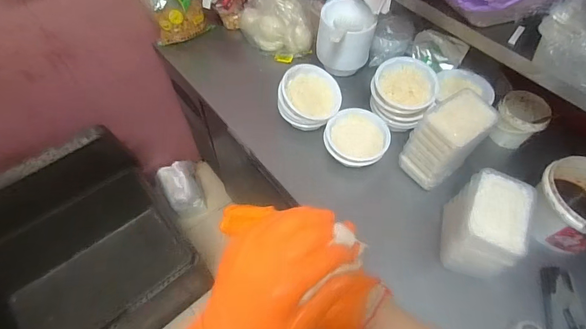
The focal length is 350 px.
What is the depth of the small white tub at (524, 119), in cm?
99.6
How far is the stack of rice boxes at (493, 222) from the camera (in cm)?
73.1
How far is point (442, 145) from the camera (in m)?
0.798
